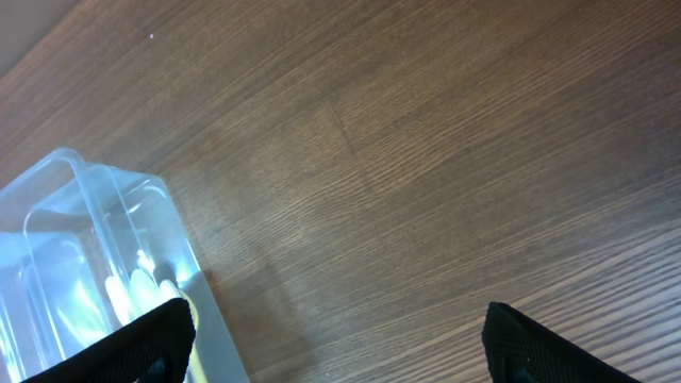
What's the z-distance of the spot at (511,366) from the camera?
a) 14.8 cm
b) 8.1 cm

b

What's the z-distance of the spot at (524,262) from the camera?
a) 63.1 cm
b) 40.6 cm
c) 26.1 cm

c

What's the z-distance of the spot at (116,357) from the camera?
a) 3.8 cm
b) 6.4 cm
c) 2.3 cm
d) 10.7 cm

b

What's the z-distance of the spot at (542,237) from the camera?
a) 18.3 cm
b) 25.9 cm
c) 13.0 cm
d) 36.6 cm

b

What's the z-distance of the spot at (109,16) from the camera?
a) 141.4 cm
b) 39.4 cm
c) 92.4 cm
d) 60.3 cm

b

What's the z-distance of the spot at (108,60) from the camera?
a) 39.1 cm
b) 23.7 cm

a

